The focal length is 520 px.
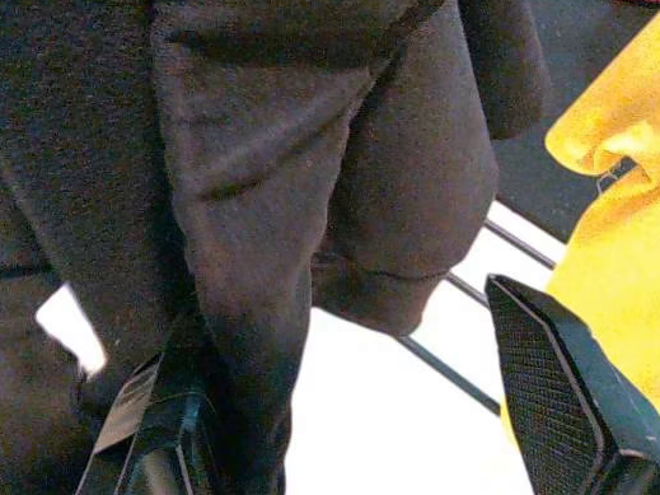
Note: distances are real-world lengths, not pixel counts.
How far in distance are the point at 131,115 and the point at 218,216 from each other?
1.9 cm

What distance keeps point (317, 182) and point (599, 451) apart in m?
0.057

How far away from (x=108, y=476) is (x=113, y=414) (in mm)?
12

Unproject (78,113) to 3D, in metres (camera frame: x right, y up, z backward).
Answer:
(-0.036, 0.019, -0.071)

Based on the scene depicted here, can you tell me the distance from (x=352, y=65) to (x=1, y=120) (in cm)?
5.5

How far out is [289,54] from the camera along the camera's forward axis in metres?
0.077

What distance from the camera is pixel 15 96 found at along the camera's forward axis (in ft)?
0.221

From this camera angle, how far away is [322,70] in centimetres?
8.4

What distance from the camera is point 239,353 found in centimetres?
8.0

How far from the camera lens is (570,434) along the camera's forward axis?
7.5 centimetres

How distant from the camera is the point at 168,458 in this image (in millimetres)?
66

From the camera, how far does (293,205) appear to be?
84 mm

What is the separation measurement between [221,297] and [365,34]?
4.9cm

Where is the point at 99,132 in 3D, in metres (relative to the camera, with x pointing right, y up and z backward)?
(-0.034, 0.017, -0.073)

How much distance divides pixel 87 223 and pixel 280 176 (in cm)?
3.2

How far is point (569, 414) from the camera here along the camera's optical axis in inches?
2.98

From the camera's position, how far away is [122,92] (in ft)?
0.234

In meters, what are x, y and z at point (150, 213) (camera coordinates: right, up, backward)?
(-0.029, 0.006, -0.083)
